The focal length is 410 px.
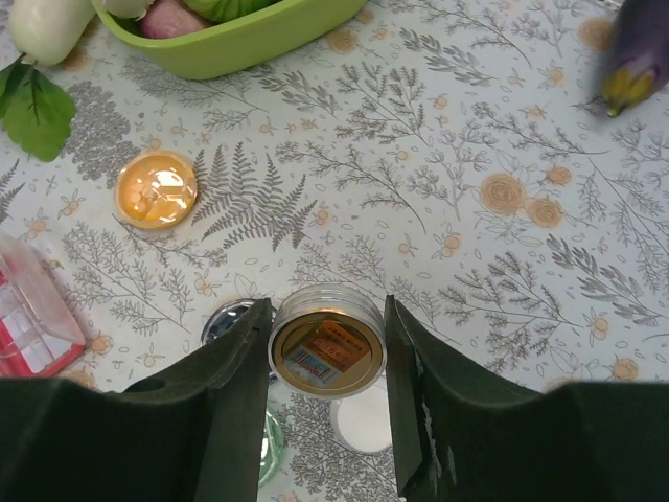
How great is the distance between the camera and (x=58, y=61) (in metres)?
0.409

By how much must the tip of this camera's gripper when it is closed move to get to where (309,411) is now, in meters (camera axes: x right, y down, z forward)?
(-0.019, 0.107, 0.182)

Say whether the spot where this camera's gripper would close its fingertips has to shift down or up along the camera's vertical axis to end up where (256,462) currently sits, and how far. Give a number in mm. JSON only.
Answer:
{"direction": "down", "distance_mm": 28}

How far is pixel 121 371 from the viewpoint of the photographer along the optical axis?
0.346m

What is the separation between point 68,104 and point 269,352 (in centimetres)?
43.1

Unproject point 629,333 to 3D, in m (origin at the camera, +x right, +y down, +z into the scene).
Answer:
(0.242, 0.064, 0.334)

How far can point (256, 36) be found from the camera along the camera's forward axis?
1.163ft

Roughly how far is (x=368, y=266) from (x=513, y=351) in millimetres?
138

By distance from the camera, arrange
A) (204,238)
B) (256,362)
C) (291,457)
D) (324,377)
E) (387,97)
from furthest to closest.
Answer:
1. (387,97)
2. (204,238)
3. (291,457)
4. (324,377)
5. (256,362)

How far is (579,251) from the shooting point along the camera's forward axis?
352 mm

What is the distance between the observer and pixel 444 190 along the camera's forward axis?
0.372 m

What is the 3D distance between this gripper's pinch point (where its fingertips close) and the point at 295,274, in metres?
0.213

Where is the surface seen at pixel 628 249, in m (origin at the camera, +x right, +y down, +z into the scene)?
(0.254, -0.005, 0.351)

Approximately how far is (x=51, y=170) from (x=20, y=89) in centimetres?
8.3

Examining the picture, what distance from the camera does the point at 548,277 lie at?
0.348m

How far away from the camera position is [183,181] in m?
0.369

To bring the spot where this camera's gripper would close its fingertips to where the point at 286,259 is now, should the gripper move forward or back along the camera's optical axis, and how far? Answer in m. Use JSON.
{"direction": "forward", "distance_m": 0.214}

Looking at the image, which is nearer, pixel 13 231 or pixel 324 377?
pixel 324 377

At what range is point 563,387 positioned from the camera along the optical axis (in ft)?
0.118

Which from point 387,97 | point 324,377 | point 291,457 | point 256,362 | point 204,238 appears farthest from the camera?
point 387,97

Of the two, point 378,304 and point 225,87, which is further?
point 225,87

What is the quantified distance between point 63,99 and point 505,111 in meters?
0.437

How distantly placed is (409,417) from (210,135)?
0.369 metres

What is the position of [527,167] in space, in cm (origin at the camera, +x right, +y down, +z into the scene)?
(17.6, -8.0, 37.3)

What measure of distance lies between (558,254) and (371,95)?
226mm

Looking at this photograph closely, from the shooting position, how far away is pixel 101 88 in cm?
41.6
